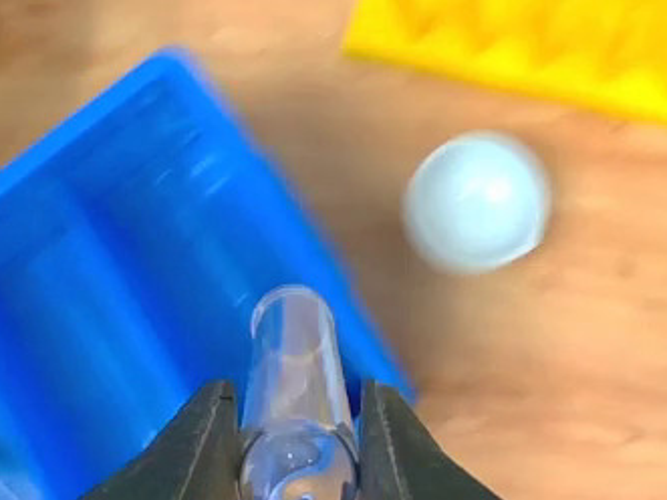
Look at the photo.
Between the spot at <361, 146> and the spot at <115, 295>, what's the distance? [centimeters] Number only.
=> 15.1
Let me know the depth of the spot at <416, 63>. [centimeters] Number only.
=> 45.3
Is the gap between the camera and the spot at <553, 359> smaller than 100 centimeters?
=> Yep
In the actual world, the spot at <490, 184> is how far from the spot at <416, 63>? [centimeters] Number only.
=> 7.7
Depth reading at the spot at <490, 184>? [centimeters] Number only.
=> 42.7
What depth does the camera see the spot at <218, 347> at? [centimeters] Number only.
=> 45.1
